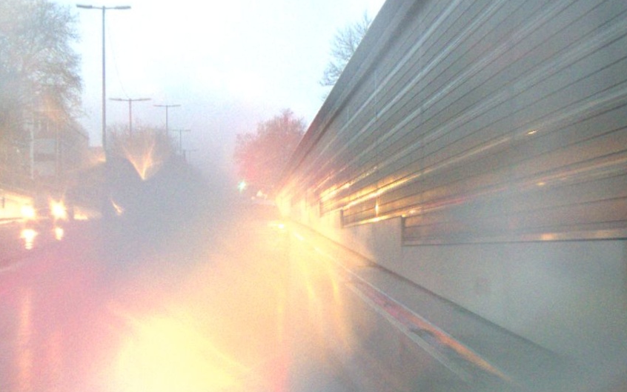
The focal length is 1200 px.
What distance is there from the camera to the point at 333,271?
25.6 meters

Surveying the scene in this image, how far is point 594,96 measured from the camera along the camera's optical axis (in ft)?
33.2

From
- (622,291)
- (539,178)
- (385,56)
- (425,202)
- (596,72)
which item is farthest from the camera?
(385,56)

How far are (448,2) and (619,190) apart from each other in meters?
7.87

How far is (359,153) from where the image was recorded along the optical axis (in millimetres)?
28608

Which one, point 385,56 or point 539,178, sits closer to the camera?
point 539,178

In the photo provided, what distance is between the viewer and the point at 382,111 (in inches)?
967

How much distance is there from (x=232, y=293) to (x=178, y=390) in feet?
47.3

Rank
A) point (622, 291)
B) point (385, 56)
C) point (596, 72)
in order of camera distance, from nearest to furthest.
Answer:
point (622, 291), point (596, 72), point (385, 56)

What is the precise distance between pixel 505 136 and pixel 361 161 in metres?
15.0

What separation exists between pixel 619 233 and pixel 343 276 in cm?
1495

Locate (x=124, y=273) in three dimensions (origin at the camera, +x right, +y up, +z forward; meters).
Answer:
(-10.15, -3.94, 64.06)

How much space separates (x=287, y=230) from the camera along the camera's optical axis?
24482mm

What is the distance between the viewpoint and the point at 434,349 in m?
12.7

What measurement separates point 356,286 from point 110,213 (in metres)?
44.2

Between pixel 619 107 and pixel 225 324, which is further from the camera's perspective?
pixel 225 324

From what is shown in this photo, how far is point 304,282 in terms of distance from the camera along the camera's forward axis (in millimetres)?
24345

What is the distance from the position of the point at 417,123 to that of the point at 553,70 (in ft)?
27.0

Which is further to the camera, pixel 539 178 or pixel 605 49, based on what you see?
pixel 539 178

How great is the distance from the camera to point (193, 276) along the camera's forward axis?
24.0 meters

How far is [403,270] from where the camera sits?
21.1 metres

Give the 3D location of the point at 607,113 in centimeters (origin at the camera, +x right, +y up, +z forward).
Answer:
(235, 63, 971)

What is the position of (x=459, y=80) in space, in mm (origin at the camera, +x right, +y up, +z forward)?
(1936, 1464, 16003)
